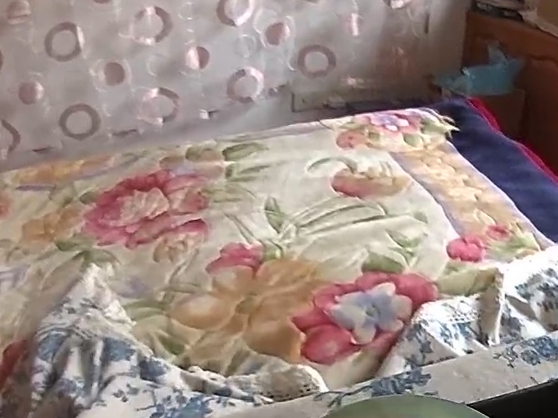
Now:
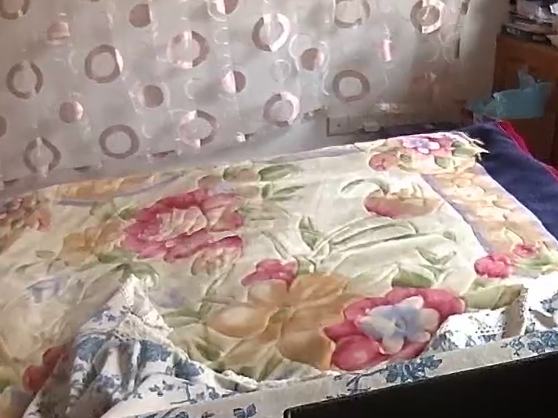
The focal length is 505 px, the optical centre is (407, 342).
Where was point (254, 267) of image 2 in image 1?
[219, 252]
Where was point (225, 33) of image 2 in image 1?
[189, 8]
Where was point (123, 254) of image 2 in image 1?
[83, 241]
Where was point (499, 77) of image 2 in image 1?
[468, 52]
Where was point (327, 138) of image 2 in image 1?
[292, 115]
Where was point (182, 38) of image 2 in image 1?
[145, 13]
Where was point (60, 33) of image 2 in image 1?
[20, 11]
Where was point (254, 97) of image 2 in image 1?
[218, 73]
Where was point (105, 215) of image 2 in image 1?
[64, 200]
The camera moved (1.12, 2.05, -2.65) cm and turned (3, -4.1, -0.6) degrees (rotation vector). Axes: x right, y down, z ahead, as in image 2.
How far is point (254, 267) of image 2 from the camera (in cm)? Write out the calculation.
Match in image 1: (219, 252)
Lens distortion: too large to triangulate
Depth ≈ 83.8 cm
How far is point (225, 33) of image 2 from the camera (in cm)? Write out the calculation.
Match in image 1: (189, 8)
Lens distortion: too large to triangulate
Depth ≈ 149.7 cm
